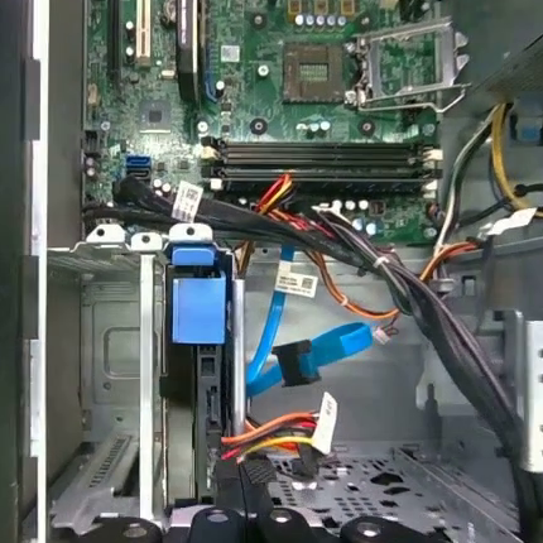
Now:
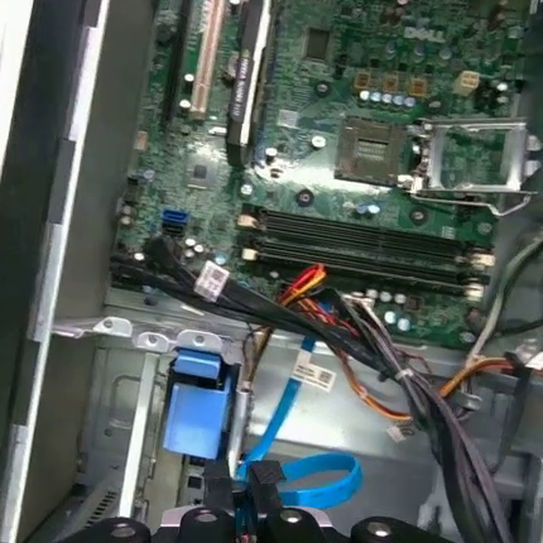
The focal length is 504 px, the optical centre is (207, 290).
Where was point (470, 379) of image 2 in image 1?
[440, 266]
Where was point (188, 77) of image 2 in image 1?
[129, 25]
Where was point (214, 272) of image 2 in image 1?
[187, 191]
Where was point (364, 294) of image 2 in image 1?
[330, 205]
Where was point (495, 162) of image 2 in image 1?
[429, 66]
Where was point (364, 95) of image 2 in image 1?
[299, 20]
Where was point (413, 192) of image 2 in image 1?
[358, 105]
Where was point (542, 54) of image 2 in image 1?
out of view
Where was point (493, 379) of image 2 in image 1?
[460, 259]
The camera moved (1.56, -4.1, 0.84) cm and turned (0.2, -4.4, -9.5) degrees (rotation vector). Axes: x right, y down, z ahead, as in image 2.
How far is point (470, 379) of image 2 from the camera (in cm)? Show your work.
In image 1: (440, 266)
Lens distortion: small
Corrected for the turn = (440, 266) rotated by (-0.2, 4.4, 9.5) degrees = (489, 310)
Shift in y = 310 - 379 = -69 px
Pixels from centre = 310 - 290 = 20 px
Depth = (focal length * move down - pixels from centre * move ahead) / shift = (504 * (-4.1) - 20 * 0.84) / (-69) = (-2066.4 - 16.8) / (-69) = -2083.2 / (-69) = 30.2 cm
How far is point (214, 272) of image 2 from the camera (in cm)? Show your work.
In image 1: (187, 191)
Lens distortion: small
Corrected for the turn = (187, 191) rotated by (-0.2, 4.4, 9.5) degrees = (242, 194)
Shift in y = 194 - 272 = -78 px
Pixels from centre = 194 - 290 = -96 px
Depth = (focal length * move down - pixels from centre * move ahead) / shift = (504 * (-4.1) - (-96) * 0.84) / (-78) = (-2066.4 - (-80.64)) / (-78) = -1985.76 / (-78) = 25.5 cm
